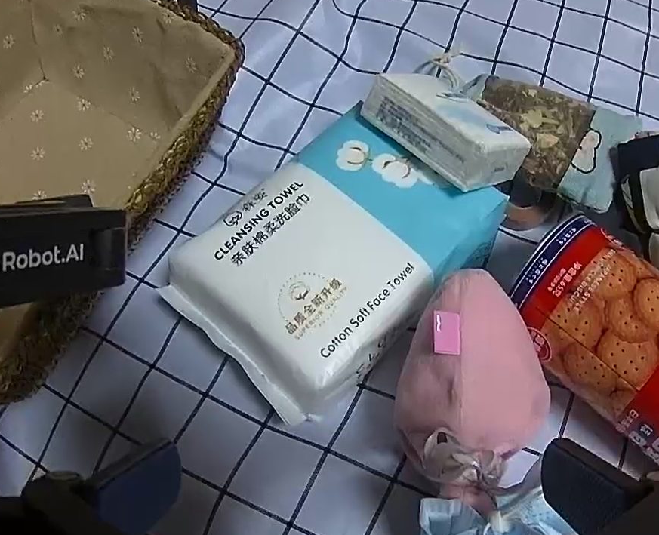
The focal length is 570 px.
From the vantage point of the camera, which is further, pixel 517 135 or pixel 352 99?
pixel 352 99

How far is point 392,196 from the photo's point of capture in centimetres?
26.7

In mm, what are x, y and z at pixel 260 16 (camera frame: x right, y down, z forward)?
(-47, -169, 351)

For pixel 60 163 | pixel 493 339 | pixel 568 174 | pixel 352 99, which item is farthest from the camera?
pixel 352 99

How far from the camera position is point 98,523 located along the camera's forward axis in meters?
0.078

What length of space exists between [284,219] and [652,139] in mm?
188

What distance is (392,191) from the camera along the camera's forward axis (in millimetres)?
268

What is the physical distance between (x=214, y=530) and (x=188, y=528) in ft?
0.042

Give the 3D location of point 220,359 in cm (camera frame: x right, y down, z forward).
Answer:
(-5.6, 4.6, 28.1)

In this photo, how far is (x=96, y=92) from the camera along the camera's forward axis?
1.096ft

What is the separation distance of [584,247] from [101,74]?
29.6cm

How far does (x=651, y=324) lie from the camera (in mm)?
205

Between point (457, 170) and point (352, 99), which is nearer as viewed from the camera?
point (457, 170)

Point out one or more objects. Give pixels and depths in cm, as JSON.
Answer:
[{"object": "patterned pouch", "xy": [547, 140], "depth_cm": 28.1}, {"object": "small tissue pack", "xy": [443, 130], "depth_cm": 25.6}, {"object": "pink pouch", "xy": [466, 381], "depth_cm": 20.5}, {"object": "biscuit can", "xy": [654, 358], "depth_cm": 20.1}]

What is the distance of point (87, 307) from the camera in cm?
27.7

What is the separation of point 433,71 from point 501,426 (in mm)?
243

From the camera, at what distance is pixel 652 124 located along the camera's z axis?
0.318 m

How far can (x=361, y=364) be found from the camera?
251 mm
